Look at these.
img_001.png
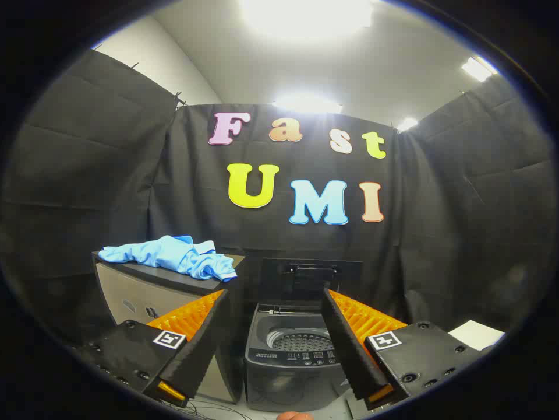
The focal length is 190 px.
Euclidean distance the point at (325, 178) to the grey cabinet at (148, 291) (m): 1.12
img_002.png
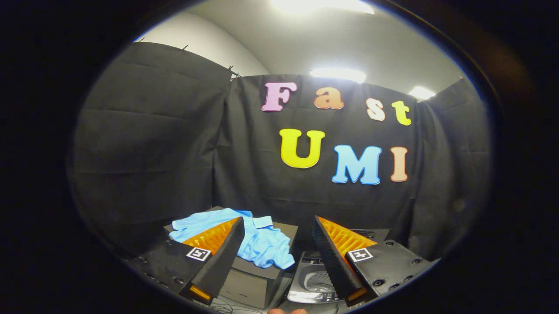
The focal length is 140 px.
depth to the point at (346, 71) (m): 1.56
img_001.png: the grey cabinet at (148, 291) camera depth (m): 0.30
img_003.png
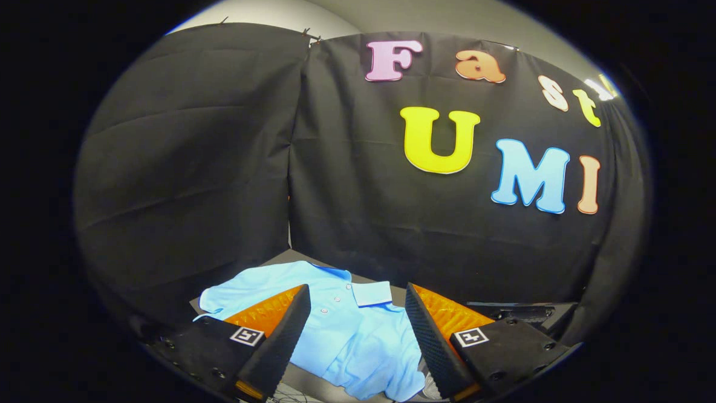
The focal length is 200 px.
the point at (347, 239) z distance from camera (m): 0.86
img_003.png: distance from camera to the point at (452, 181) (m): 0.72
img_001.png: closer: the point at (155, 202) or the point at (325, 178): point at (155, 202)
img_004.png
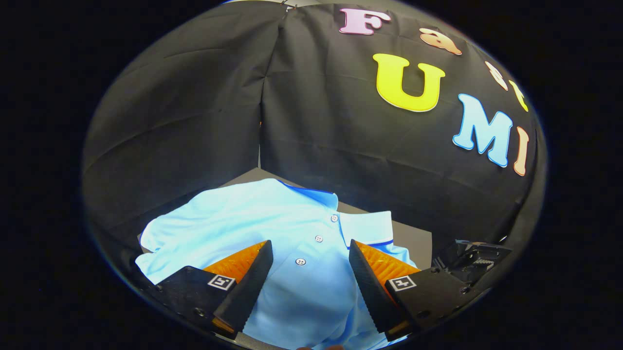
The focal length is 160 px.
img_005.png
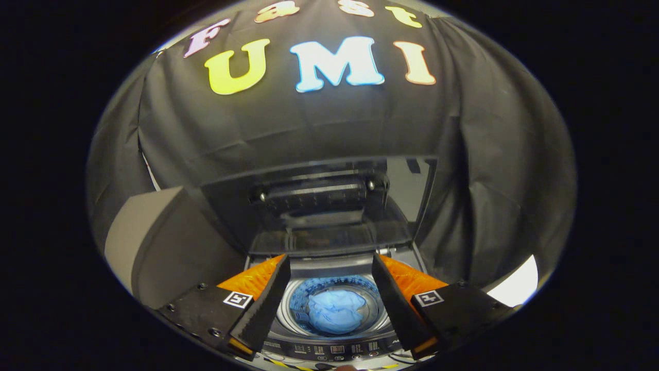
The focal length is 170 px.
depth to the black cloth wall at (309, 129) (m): 0.65
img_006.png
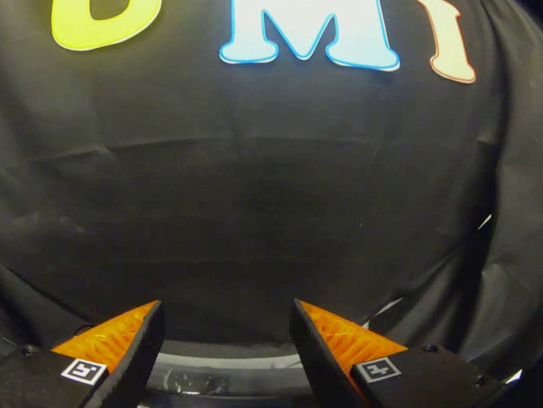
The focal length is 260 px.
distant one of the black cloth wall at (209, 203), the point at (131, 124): black cloth wall at (209, 203)
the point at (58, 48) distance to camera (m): 0.31
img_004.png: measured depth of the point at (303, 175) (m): 0.75
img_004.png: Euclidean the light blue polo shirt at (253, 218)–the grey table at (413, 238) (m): 0.23
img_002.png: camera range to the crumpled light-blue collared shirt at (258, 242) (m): 0.29
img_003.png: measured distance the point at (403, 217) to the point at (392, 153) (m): 0.31
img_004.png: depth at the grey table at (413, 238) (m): 0.19
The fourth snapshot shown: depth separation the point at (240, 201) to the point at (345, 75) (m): 0.31
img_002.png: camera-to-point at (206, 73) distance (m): 0.77
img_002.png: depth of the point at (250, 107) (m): 0.97
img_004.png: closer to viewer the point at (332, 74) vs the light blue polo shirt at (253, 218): light blue polo shirt at (253, 218)
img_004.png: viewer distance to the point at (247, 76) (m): 0.48
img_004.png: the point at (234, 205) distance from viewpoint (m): 0.19
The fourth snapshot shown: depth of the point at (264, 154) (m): 0.71
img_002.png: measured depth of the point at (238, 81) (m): 1.02
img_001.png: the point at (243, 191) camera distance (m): 1.14
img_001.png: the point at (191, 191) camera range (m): 1.04
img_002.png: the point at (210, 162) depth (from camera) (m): 0.92
